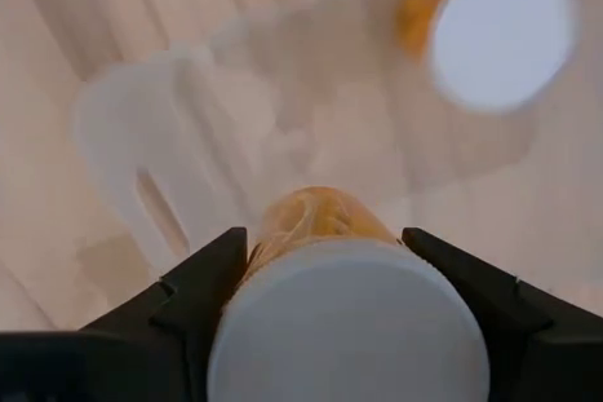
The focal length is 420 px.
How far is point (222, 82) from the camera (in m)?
0.217
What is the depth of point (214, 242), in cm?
9.4
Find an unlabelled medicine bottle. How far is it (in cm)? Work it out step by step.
Location: (347, 312)
Endpoints: (234, 294), (457, 294)
Apparent size = 457 - 234 = 223 px
Physical size ≈ 3.5 cm
Distance from the camera = focal length · physical size / apparent size = 420 · 3.5 / 223 = 6.6 cm
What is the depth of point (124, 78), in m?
0.217
